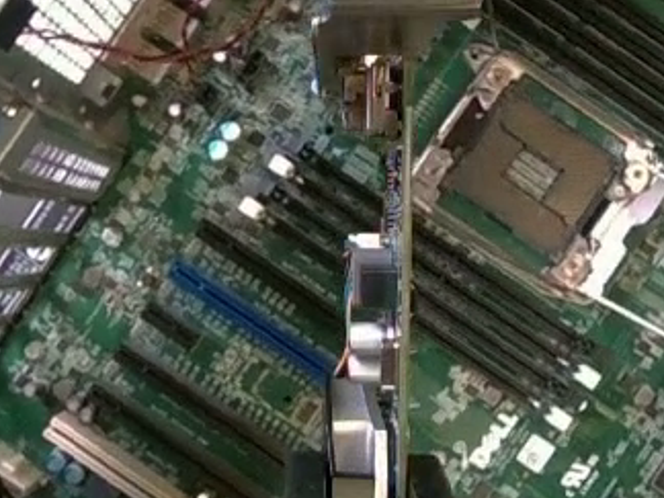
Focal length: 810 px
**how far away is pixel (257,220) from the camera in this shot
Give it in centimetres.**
32.2 centimetres.

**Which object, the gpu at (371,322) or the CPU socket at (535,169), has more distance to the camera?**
The CPU socket.

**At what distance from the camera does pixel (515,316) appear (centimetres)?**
33.2 centimetres.

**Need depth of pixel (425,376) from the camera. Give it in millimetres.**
335 millimetres.

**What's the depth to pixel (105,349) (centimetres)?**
33.6 centimetres.

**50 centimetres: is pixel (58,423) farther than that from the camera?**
No.

